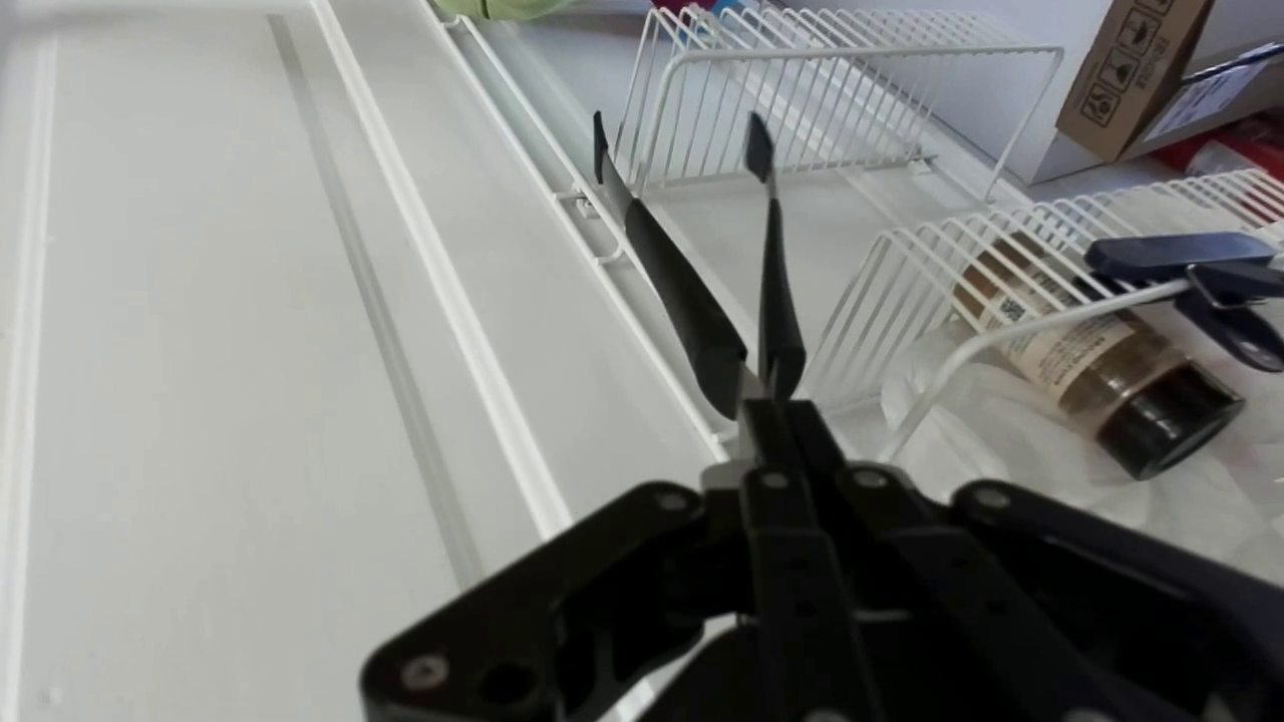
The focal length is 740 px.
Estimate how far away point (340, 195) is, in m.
0.418
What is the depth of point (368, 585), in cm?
26.2
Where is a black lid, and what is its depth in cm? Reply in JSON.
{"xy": [1184, 407], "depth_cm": 25.3}
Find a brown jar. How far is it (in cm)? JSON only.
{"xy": [1144, 399], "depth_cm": 25.8}
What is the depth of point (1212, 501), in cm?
28.0
